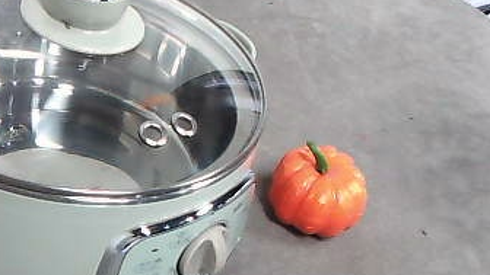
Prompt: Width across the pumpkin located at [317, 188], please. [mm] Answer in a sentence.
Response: Edge to edge, the pumpkin located at [317, 188] spans 78 millimeters.

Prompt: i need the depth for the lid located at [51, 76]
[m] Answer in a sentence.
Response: The lid located at [51, 76] sits 0.484 meters from the camera.

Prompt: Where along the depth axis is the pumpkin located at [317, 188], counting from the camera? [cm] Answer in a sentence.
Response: The z-distance from the camera to the pumpkin located at [317, 188] is 52.5 centimeters.

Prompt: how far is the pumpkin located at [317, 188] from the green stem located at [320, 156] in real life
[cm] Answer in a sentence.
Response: As the crow flies, the green stem located at [320, 156] to the pumpkin located at [317, 188] is 2.9 centimeters.

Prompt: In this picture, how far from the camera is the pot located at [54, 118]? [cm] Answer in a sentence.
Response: Along the camera's viewing axis, the pot located at [54, 118] is 51.0 centimeters out.

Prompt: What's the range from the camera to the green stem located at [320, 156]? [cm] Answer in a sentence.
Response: The green stem located at [320, 156] sits 53.7 centimeters from the camera.

